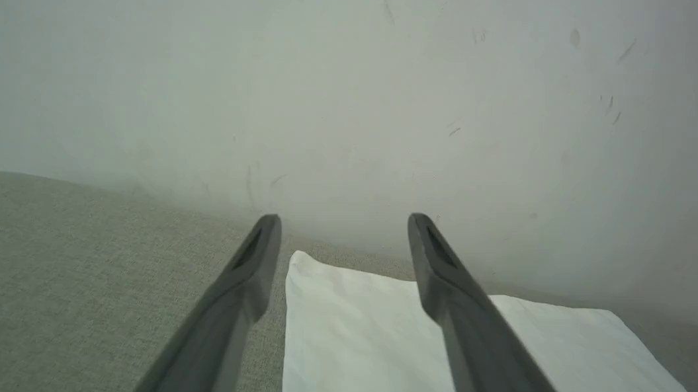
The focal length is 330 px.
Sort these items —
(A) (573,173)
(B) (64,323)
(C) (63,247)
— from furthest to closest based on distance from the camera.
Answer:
(A) (573,173) > (C) (63,247) > (B) (64,323)

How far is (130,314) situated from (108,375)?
45mm

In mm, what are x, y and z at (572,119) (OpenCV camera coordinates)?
(262, -89, 365)

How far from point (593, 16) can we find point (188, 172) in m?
0.507

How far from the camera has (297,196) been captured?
437 mm

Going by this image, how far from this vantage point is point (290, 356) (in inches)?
8.46

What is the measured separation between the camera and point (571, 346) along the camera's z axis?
0.897 ft

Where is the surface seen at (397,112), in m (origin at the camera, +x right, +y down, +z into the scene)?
(0.056, -0.098, 0.375)

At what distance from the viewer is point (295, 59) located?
0.355 metres

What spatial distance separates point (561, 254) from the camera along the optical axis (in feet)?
1.482

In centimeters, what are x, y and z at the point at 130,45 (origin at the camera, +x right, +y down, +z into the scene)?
(-24.9, -17.1, 35.7)

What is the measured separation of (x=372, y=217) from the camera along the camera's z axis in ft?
1.454

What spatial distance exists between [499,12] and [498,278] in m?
0.355

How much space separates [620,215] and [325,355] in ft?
1.426

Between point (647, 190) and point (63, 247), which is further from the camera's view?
point (647, 190)

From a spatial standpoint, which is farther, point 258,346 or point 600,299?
point 600,299

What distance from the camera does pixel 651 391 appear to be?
0.799 ft

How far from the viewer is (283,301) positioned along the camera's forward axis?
0.842ft

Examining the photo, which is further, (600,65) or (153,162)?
(153,162)

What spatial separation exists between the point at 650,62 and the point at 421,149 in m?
0.270

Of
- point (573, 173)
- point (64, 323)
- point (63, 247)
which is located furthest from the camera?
point (573, 173)

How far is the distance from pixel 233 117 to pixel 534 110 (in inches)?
14.04

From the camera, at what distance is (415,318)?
264 millimetres
